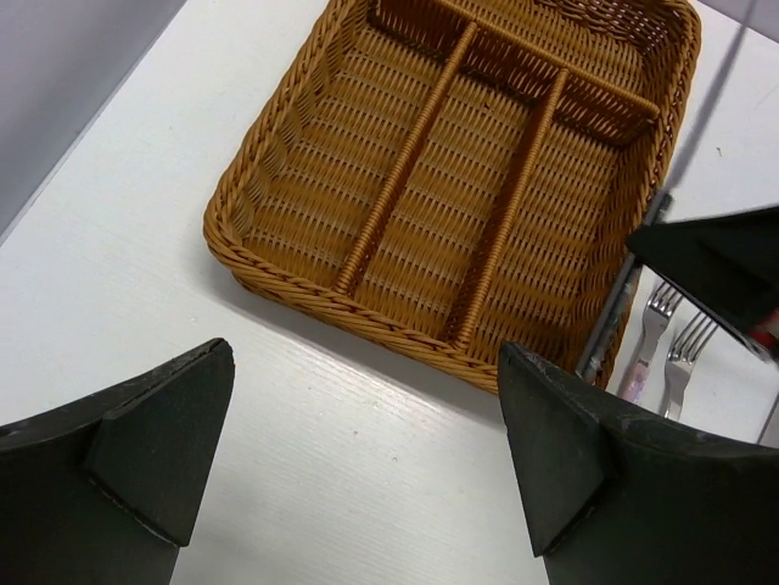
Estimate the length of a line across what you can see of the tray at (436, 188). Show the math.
Physical span ≈ 28.6 cm
Opposite edges: (289, 70), (641, 219)
Span in the image = √((641 - 289)² + (219 - 70)²) = 382 px
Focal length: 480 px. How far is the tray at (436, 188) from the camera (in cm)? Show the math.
Distance from the camera = focal length × physical span / span in the image = 480 × 28.6 / 382 = 35.9 cm
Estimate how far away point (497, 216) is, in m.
0.367
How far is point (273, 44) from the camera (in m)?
0.414
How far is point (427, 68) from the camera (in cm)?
42.6
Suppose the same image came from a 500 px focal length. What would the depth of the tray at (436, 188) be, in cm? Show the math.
Distance from the camera = focal length × physical span / span in the image = 500 × 28.6 / 382 = 37.4 cm
